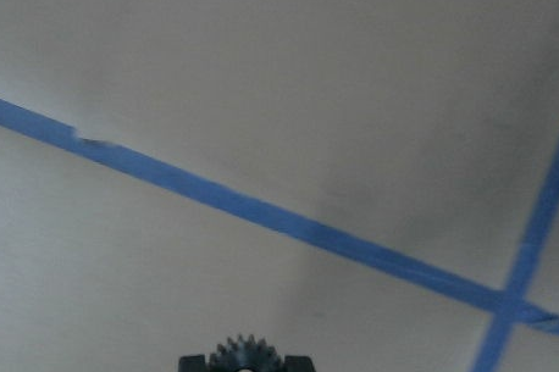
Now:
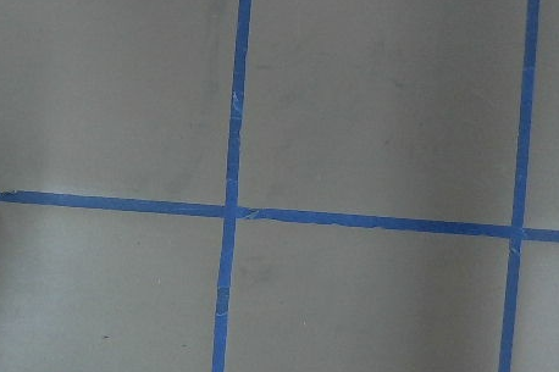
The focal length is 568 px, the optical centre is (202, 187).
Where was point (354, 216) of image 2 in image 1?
out of view
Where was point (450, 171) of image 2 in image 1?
out of view
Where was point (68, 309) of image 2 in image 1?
out of view
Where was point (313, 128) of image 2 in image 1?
out of view
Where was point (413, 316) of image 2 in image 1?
out of view
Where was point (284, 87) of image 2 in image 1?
out of view
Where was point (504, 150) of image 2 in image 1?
out of view
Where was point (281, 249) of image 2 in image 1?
out of view
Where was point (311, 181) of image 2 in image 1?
out of view
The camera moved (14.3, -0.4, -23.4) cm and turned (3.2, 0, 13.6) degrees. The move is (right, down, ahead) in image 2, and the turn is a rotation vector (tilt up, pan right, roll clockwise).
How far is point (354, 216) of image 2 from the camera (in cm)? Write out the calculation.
Match in image 1: out of view, so can't triangulate
Estimated depth: about 46.6 cm
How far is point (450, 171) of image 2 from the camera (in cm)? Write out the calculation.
Match in image 1: out of view, so can't triangulate
Estimated depth: about 46.6 cm
